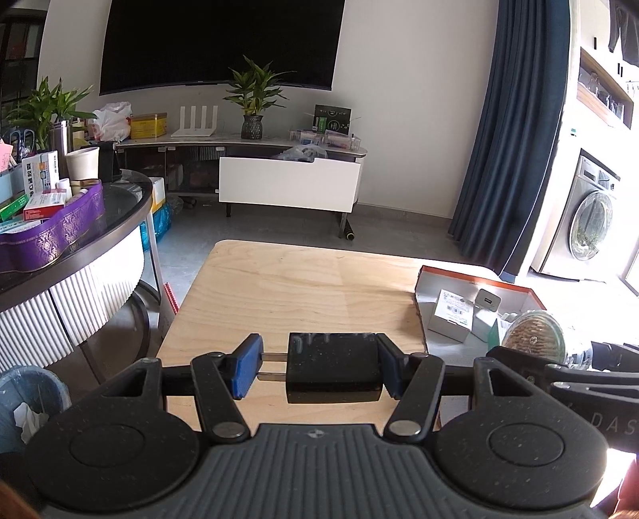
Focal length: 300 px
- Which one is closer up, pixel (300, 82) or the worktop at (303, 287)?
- That's the worktop at (303, 287).
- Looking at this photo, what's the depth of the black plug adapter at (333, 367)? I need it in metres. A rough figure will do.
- About 0.12 metres from the camera.
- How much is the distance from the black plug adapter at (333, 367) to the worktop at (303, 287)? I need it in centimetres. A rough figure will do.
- approx 33 centimetres
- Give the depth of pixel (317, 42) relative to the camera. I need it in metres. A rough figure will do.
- Maybe 1.18 metres.
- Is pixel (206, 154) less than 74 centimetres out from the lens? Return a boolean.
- False
